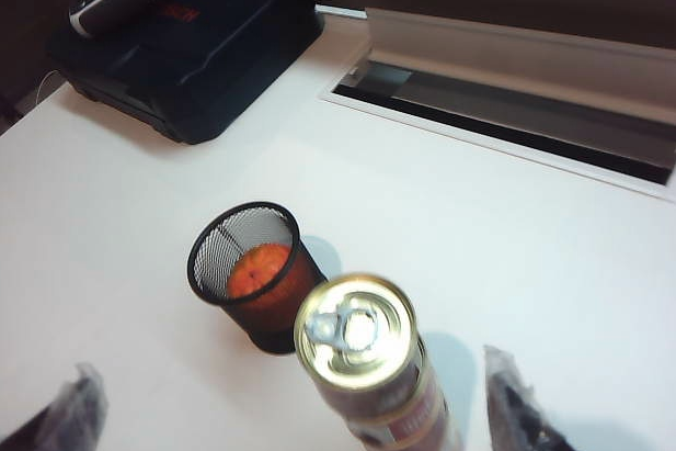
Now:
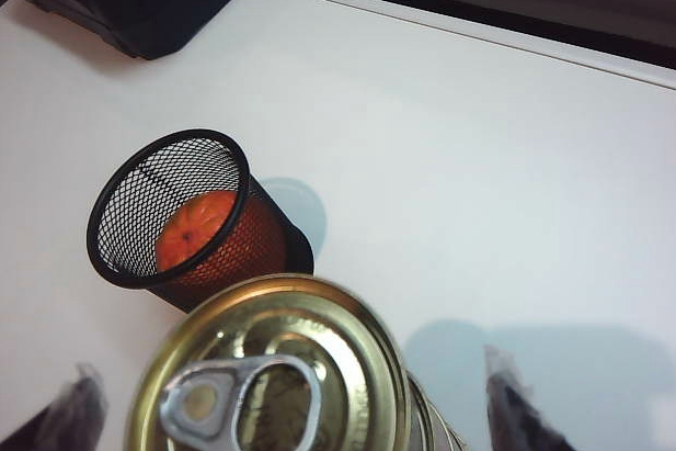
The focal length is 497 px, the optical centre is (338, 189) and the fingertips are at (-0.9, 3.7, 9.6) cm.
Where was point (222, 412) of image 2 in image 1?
[336, 328]
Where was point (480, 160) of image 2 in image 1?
[454, 224]
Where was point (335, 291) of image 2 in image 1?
[382, 280]
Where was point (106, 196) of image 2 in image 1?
[198, 246]
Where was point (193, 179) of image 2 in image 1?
[252, 236]
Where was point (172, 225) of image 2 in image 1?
[240, 267]
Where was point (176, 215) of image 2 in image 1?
[242, 261]
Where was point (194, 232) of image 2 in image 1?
[257, 271]
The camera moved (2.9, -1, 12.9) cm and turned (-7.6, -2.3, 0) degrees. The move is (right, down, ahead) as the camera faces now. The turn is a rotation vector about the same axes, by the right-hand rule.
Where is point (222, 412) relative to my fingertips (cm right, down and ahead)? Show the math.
Match in image 1: (336, 328)
Lens distortion: small
Corrected for the turn = (336, 328) rotated by (7.6, 2.3, 0) degrees = (356, 259)
Disparity in y = 259 - 412 = -153 px
Pixels from centre = 259 - 189 = 70 px
Depth = (focal length × move down - pixels from centre × move ahead) / disparity = (497 × (-1) - 70 × 12.9) / (-153) = (-497 - 903) / (-153) = -1400 / (-153) = 9.2 cm
Right of the camera = (x - centre x) × depth / focal length = (222 - 338) × 9.2 / 497 = -2.1 cm
Down from the camera = (y - centre y) × depth / focal length = (412 - 189) × 9.2 / 497 = 4.1 cm
From the fingertips = (right, down, depth) - fingertips = (-2.1, 4.1, 9.2) - (-0.9, 3.7, 9.6) = (-1.2, 0.4, -0.4) cm
Between the fingers? yes
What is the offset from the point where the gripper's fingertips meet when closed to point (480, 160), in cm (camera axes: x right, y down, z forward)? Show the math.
Match in image 1: (454, 224)
Lens distortion: small
Corrected for the turn = (454, 224) rotated by (7.6, 2.3, 0) degrees = (475, 158)
Disparity in x = 475 - 480 = -5 px, too small to triangulate
Depth ≈ 32.0 cm
Right of the camera = (x - centre x) × depth / focal length = (480 - 338) × 32.0 / 497 = 9.1 cm
Down from the camera = (y - centre y) × depth / focal length = (160 - 189) × 32.0 / 497 = -1.9 cm
From the fingertips = (right, down, depth) - fingertips = (9.1, -1.9, 32.0) - (-0.9, 3.7, 9.6) = (10.0, -5.6, 22.4) cm
Between the fingers? no
